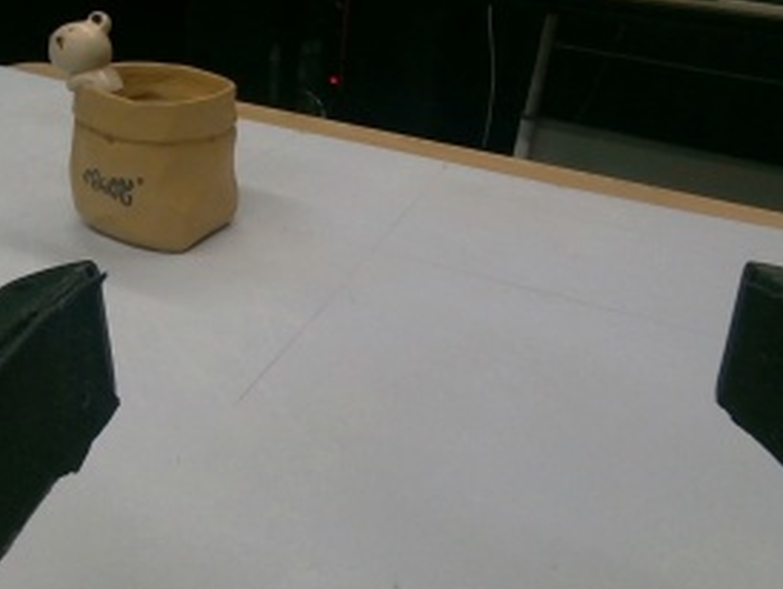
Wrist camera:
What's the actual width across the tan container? About 7.7 cm.
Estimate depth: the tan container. About 28.0 cm.
